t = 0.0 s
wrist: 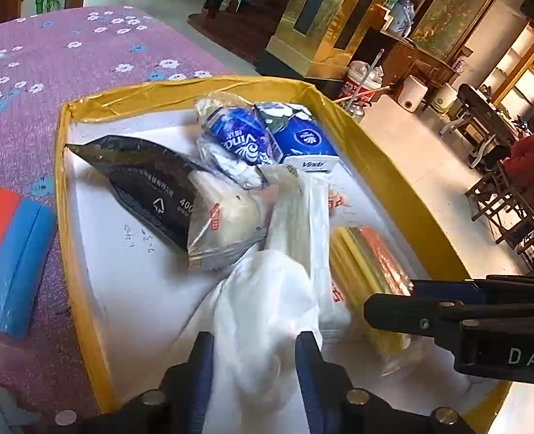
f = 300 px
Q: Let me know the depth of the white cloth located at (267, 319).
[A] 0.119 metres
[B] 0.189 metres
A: [A]
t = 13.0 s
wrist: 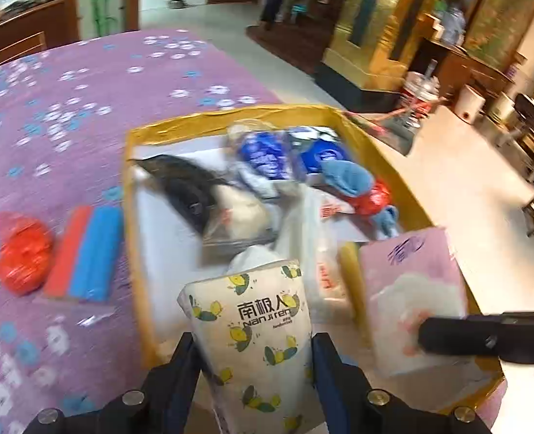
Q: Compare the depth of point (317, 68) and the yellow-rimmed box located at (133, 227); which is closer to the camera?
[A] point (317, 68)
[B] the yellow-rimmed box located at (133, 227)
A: [B]
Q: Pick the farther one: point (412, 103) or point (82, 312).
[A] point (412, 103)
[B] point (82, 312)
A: [A]
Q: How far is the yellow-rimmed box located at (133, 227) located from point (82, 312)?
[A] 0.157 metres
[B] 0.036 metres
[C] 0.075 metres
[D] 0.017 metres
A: [C]
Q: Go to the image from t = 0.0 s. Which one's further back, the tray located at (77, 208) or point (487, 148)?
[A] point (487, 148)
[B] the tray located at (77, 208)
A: [A]
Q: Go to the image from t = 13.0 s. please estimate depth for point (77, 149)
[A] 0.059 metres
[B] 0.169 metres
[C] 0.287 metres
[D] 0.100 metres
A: [C]
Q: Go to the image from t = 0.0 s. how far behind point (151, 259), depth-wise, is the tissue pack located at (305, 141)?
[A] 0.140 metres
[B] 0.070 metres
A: [B]
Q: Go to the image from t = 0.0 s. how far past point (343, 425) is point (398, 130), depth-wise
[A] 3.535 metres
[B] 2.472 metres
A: [B]
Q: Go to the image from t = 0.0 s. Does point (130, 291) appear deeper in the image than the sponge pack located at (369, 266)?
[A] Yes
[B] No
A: [B]
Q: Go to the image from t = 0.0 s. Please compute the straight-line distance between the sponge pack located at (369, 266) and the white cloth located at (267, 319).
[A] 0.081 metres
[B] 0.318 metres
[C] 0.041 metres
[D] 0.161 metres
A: [A]
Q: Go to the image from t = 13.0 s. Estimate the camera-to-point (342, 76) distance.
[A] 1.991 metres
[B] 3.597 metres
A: [A]
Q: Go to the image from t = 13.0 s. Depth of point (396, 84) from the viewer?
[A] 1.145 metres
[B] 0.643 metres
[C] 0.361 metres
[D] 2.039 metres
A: [D]
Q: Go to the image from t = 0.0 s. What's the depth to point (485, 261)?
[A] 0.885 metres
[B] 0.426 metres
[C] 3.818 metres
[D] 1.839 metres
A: [D]
